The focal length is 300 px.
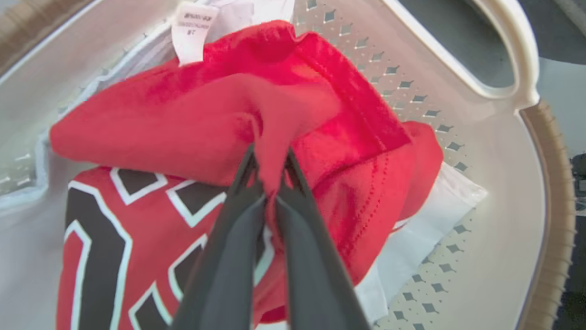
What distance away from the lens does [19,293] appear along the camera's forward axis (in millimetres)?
124

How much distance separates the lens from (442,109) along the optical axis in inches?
7.03

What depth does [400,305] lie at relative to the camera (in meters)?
0.201

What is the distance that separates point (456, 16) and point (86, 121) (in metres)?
0.380

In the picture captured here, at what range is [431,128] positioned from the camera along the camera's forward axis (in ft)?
0.627

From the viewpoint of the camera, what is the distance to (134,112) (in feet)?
0.387

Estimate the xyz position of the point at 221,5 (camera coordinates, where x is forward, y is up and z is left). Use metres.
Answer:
(0.147, 0.085, 0.038)

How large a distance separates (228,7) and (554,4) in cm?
26.4

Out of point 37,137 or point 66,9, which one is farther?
point 37,137

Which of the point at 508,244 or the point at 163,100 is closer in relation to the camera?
the point at 163,100

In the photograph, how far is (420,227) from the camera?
7.92 inches

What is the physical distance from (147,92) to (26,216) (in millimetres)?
77

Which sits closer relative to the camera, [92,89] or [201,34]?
[92,89]

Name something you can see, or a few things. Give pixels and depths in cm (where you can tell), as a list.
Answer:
- plain red garment (164, 120): 11.6 cm
- black-and-white number (116, 241)

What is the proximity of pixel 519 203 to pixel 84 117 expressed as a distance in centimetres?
21.8

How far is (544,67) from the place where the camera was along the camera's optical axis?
386 millimetres

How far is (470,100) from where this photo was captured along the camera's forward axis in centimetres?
16.5

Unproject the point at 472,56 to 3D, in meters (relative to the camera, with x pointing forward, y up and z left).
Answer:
(0.345, 0.125, -0.205)
